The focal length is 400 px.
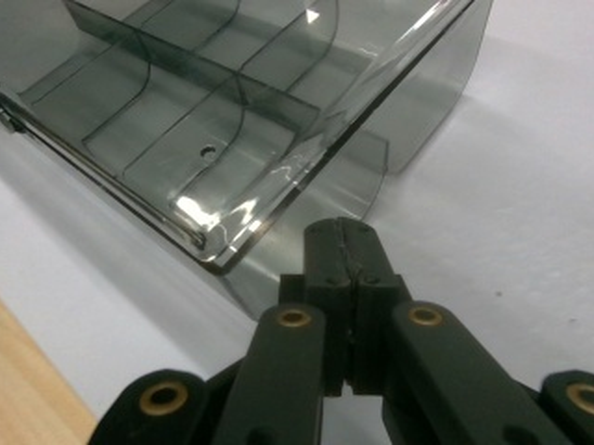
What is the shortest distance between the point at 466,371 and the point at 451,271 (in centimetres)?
7.1

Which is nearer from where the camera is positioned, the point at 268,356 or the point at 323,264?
the point at 268,356

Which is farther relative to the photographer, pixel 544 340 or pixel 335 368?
pixel 544 340

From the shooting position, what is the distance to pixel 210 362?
0.374ft

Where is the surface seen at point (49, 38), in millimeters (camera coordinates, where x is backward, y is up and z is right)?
(-207, 96, -129)

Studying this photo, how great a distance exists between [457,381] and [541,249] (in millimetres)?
87

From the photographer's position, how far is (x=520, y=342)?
0.359 ft

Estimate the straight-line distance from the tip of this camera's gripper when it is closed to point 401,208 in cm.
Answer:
3.9

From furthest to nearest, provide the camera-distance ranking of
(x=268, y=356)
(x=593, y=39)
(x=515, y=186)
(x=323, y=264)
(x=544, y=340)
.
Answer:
(x=593, y=39) > (x=515, y=186) > (x=544, y=340) > (x=323, y=264) > (x=268, y=356)

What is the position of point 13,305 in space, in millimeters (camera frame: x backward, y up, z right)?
(-139, -29, -98)

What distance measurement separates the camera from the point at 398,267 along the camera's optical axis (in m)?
0.126

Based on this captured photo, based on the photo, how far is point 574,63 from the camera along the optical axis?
16.1 centimetres

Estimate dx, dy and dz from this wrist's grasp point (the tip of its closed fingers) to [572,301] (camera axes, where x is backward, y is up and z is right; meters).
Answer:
(-0.001, -0.014, 0.069)

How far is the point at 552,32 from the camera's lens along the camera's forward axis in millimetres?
172

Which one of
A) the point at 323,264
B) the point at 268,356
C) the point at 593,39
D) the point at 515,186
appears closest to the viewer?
the point at 268,356

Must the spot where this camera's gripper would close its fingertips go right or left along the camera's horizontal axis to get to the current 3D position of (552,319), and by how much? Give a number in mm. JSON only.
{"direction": "right", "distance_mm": 62}

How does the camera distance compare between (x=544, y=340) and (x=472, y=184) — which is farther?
(x=472, y=184)

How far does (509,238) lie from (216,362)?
0.317 feet

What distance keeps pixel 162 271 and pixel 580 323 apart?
0.127 m

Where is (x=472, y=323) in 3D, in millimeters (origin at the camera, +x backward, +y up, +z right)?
(-114, -29, 50)

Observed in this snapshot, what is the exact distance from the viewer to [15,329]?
15.6 cm

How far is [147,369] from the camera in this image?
0.119 m

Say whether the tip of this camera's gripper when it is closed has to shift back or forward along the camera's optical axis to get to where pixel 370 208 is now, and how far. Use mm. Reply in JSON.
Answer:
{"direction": "forward", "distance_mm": 26}

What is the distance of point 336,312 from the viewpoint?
7.5 cm

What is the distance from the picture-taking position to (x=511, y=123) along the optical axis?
149mm
